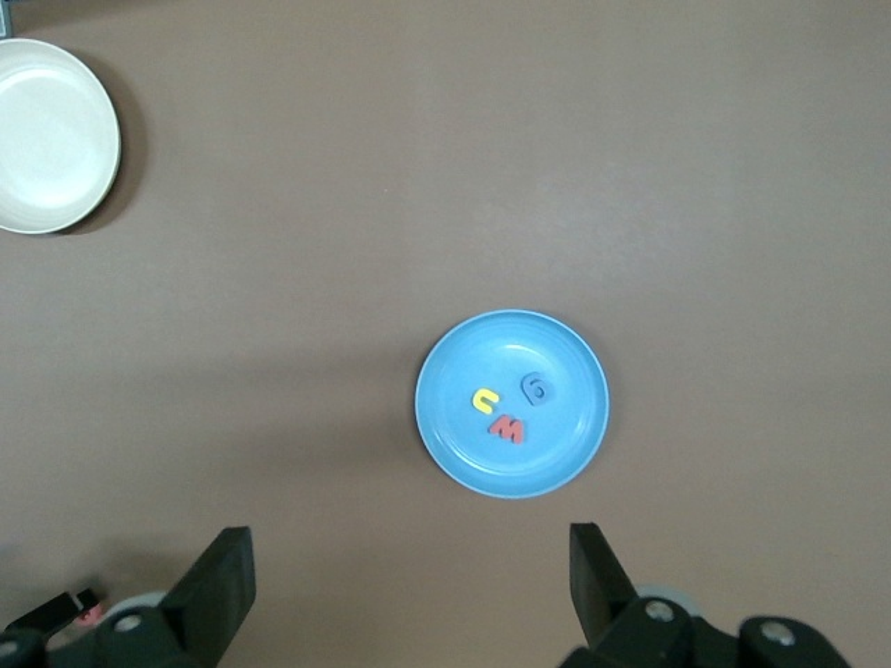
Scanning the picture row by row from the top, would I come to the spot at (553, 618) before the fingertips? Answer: No.
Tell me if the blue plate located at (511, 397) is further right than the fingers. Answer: Yes
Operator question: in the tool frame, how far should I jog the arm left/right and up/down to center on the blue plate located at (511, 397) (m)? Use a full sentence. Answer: In the gripper frame, pointing the fingers straight at the blue plate located at (511, 397) calls for a shift of 0.081 m to the right and 0.052 m down.
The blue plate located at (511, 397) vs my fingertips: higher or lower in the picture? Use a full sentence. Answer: The blue plate located at (511, 397) is higher in the picture.
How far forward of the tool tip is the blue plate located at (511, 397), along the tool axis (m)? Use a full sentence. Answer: Along where the gripper points, the separation between its tips and the blue plate located at (511, 397) is 0.402 m.
